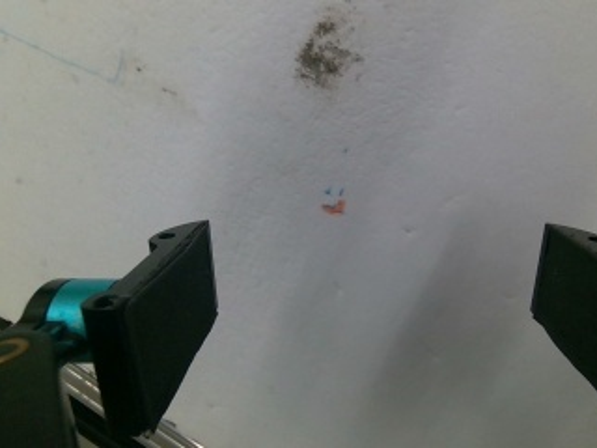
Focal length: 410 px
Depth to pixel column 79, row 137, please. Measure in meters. 0.185 m
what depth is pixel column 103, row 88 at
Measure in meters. 0.176 m
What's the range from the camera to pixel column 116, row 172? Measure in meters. 0.183 m
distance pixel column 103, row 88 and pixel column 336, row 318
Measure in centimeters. 13.6 cm
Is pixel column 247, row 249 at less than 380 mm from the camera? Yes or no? yes
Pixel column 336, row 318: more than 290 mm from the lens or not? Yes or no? no
